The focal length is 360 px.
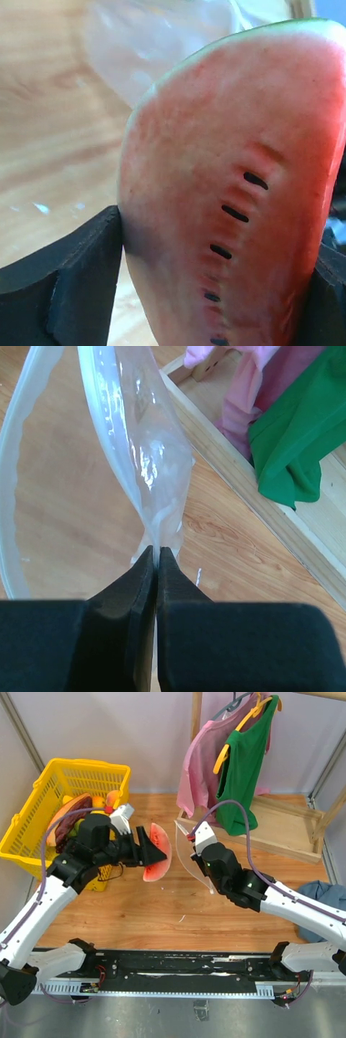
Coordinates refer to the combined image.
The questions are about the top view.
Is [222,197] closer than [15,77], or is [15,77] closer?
[222,197]

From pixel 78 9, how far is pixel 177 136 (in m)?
0.426

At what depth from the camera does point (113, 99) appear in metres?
0.474

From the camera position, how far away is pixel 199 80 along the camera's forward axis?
0.331 feet

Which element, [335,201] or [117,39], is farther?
[117,39]

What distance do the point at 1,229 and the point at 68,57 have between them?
0.711 ft

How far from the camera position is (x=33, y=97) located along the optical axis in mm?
419

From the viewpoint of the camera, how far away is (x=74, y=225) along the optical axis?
1.390 ft

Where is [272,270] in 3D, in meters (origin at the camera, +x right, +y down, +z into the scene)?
(0.028, 0.028, 0.099)

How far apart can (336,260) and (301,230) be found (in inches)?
0.48

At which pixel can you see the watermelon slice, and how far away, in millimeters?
(242, 177), 97 millimeters

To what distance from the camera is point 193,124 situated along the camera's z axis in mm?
103

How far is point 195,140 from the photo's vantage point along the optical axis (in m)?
0.103

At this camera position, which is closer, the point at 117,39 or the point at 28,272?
the point at 28,272

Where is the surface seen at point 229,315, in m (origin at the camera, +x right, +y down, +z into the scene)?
(0.018, 0.044, 0.110)

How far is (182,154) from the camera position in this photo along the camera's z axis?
10.7 cm

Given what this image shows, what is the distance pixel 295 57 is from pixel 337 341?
67 millimetres

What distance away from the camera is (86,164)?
0.442 m
